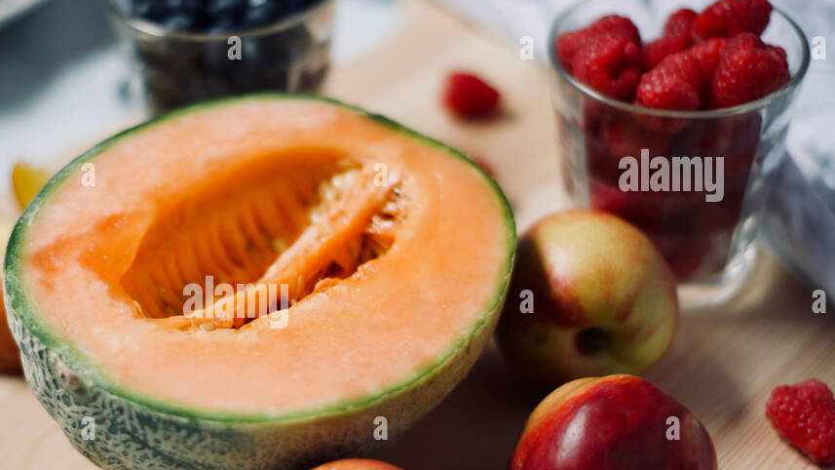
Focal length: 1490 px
<question>I'd like the distance from the camera to the halved cantaloupe melon.</question>
<answer>The halved cantaloupe melon sits about 43.4 centimeters away.</answer>
<question>The glass cup of raspberry at column 678, row 120: more than 18 centimeters from the lens or not? Reply YES or NO.</question>
<answer>YES.</answer>
<question>If you measured from the camera, how much farther would the glass jar of blueberry at column 224, row 16 be than the raspberry at column 809, row 420?</question>
<answer>by 10.1 centimeters</answer>
<question>What's the camera's distance to point column 613, row 125?</question>
<answer>Close to 45.7 centimeters.</answer>
<question>So how far away from us is point column 34, row 324 in this picture?</question>
<answer>Maybe 39.8 centimeters.</answer>
<question>Tell me the distance from the viewpoint to point column 816, row 355.</question>
<answer>Around 46.0 centimeters.</answer>
<question>What's the camera's distance to point column 320, row 394?</question>
<answer>Close to 38.3 centimeters.</answer>
